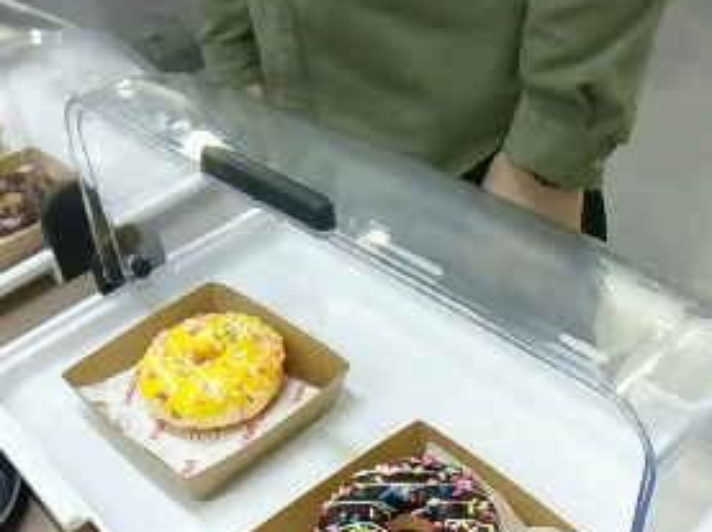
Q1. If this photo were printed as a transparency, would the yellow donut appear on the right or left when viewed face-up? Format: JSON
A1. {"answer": "left"}

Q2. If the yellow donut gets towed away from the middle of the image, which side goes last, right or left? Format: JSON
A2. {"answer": "right"}

